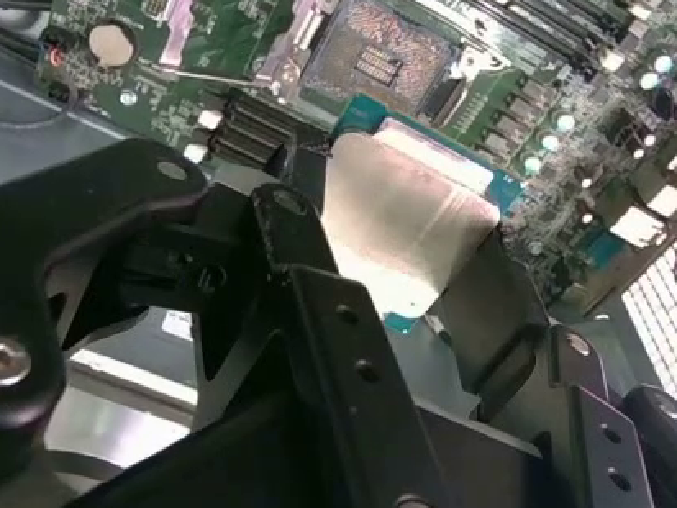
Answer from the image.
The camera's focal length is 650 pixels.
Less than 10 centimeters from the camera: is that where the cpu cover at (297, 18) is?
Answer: No.
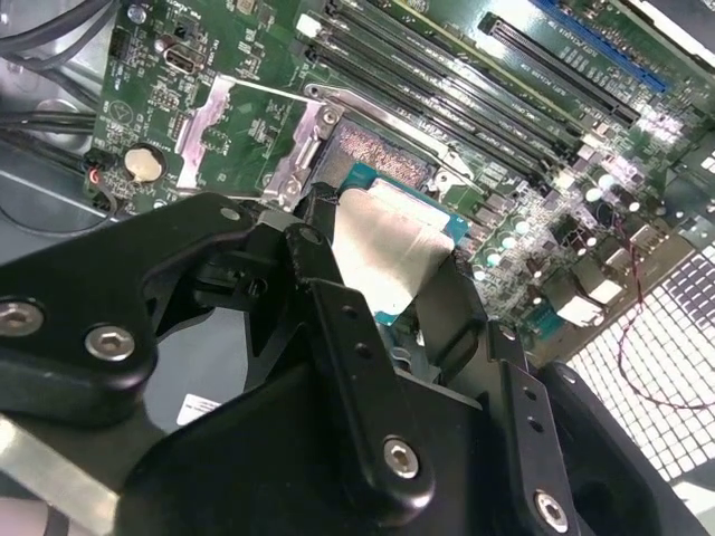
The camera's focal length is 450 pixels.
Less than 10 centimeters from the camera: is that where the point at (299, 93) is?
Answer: No.
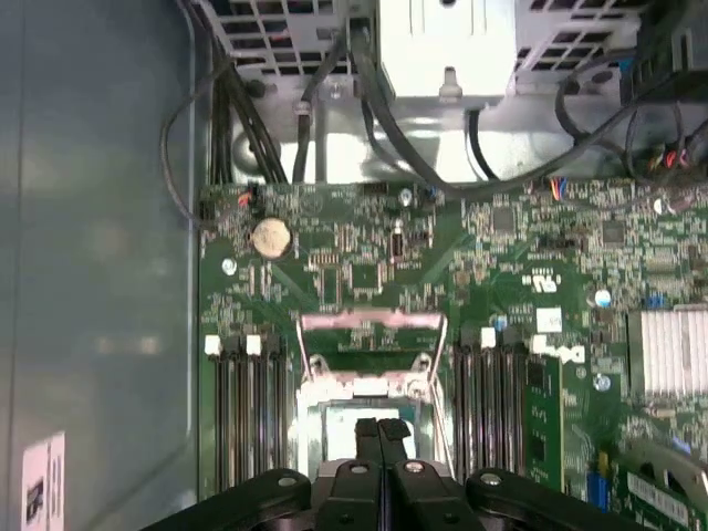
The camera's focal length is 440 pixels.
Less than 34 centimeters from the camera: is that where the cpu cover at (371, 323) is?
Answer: Yes.
